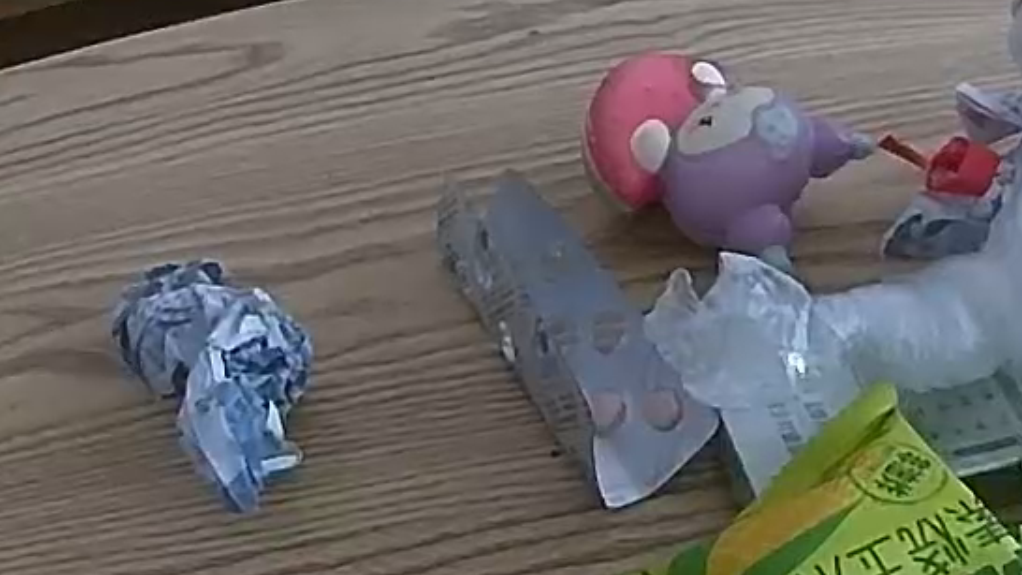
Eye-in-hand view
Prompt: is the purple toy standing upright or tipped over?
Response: it's tipped over, lying on its side on the table.

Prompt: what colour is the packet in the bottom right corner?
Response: mostly green, with some yellow

Prompt: Give me the range from the camera to the silver blister pack seen at (x=581, y=339). Report lengths in mm. Just the number.
Response: 288

Prompt: Can you tell me whether the whole pink-and-purple toy seen at (x=721, y=162) or the crumpled blue paper ball seen at (x=219, y=368) is closer to the camera?
Response: crumpled blue paper ball

Prompt: the silver blister pack seen at (x=581, y=339), width
Report lengths in mm. Just the number.
Response: 36

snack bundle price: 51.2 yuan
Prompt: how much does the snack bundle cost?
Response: the snack bundle costs 51.2 yuan.

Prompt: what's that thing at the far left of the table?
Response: it's a crumpled-up wad of bluish-white paper or wrapper.

